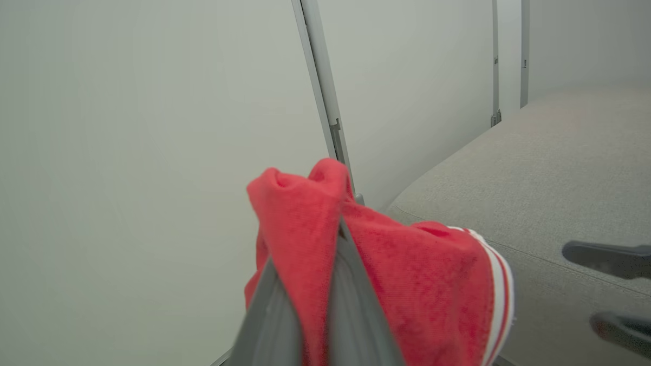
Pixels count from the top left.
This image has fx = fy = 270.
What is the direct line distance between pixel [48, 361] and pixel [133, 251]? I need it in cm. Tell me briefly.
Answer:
Roughly 23.6 cm in a straight line.
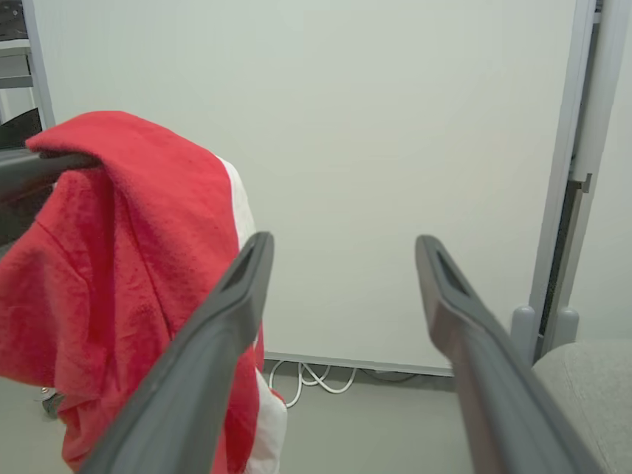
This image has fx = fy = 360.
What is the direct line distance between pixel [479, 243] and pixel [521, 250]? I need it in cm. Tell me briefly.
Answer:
Roughly 7.8 cm in a straight line.
